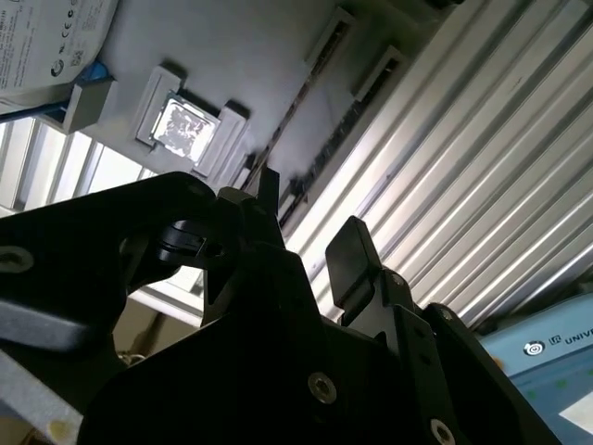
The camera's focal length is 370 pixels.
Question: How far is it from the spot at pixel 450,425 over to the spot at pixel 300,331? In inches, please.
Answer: Roughly 1.2 inches.

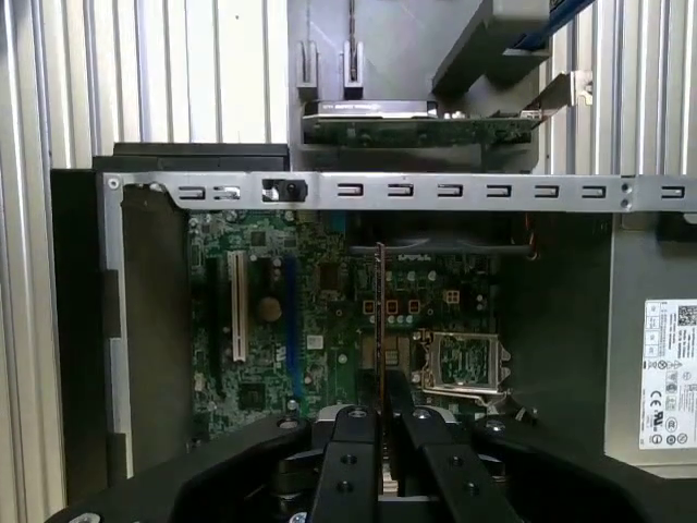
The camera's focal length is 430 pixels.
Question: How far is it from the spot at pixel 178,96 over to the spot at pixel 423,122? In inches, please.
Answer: Roughly 8.0 inches.

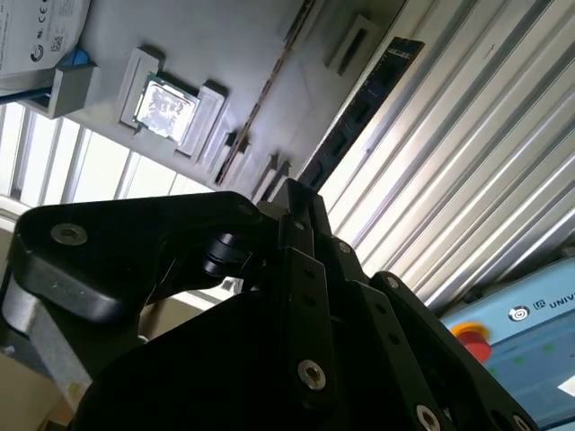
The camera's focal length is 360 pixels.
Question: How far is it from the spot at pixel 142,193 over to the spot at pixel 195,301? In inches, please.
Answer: Roughly 4.7 inches.

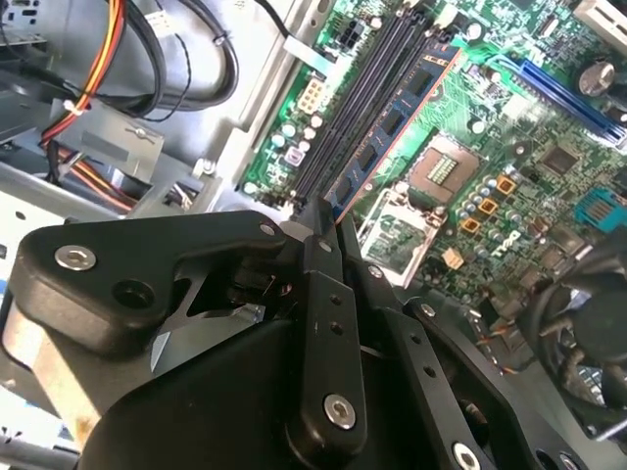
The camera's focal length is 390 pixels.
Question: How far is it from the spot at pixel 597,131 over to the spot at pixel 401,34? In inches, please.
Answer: Roughly 5.8 inches.

